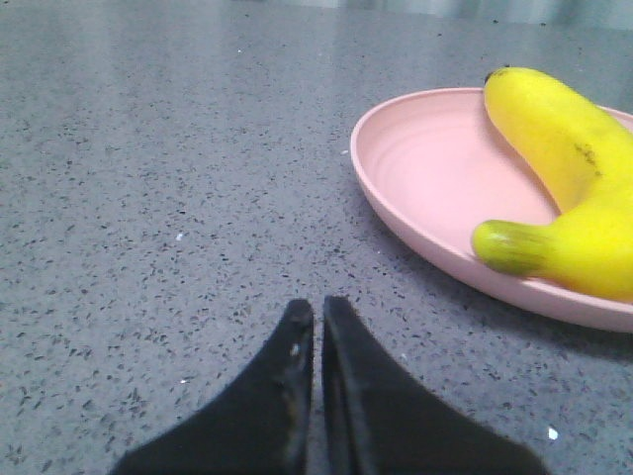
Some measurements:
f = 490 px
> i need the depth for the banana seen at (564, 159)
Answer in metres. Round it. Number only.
0.23
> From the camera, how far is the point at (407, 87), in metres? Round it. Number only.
0.40
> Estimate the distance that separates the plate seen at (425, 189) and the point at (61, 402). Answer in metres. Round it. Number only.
0.19
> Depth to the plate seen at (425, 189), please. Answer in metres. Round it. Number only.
0.26
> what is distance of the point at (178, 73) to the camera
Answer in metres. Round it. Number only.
0.38
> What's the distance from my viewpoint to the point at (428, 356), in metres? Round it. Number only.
0.17
